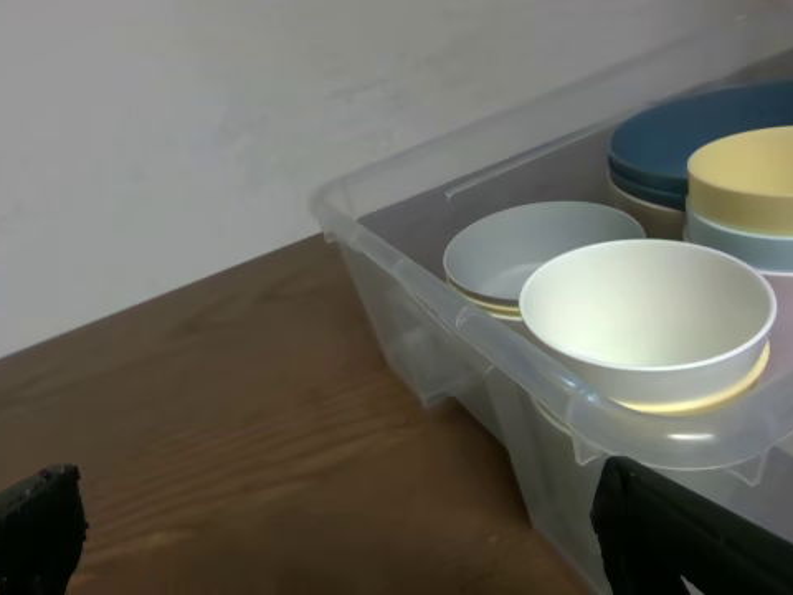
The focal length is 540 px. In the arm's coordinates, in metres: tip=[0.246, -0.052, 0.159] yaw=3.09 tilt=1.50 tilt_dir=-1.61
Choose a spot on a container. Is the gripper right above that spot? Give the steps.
Container: pixel (456, 314)
Spot straight below the gripper: below the image
Error right in the image: about 0.040 m
Error up in the image: about 0.101 m
Image right, in the arm's axes = (cos(yaw), sin(yaw)) = (cos(3.09), sin(3.09)) = (-0.999, 0.052)
Image up, in the arm's axes = (-sin(yaw), cos(yaw)) = (-0.052, -0.999)
Move = error right * image right + error up * image up = 0.040 * (-0.999, 0.052) + 0.101 * (-0.052, -0.999) = (-0.045, -0.099) m
Goal = tip + move = (0.246, -0.052) + (-0.045, -0.099) = (0.201, -0.151) m
Distance to move = sqrt((-0.045)^2 + (-0.099)^2) = 0.109 m
Lined up (within 0.02 m)? 0.109 >= 0.02, so no
